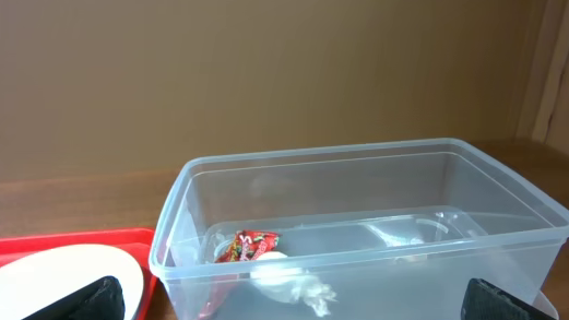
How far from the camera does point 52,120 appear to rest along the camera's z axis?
567 millimetres

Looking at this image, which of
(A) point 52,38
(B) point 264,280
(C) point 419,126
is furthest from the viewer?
(C) point 419,126

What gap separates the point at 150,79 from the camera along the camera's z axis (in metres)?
0.56

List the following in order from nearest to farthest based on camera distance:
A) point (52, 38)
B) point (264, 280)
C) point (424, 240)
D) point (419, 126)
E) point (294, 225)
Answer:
point (264, 280) < point (424, 240) < point (294, 225) < point (52, 38) < point (419, 126)

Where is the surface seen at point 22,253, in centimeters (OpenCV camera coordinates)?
(-30.5, 11.0, 41.5)

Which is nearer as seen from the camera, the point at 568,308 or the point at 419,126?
the point at 568,308

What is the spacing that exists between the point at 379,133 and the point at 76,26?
0.51 meters

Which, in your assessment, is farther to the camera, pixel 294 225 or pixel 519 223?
pixel 294 225

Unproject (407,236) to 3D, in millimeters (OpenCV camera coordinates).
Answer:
(142, 88, 401)

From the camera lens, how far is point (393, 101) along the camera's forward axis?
610mm

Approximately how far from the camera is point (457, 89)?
0.61 metres

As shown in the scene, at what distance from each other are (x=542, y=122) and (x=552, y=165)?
12.5cm

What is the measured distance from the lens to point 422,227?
413mm

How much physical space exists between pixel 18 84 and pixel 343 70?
0.50m

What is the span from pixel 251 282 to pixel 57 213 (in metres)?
0.40

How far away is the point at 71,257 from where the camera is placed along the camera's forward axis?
377 mm

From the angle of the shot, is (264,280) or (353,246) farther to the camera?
(353,246)

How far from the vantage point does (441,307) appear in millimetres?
269

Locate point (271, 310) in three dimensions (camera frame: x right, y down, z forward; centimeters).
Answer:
(-0.9, 10.9, 25.5)

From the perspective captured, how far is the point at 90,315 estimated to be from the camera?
80mm

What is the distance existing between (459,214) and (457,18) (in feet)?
1.11

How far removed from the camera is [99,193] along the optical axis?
0.55 metres

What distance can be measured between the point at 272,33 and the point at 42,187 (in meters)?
0.44
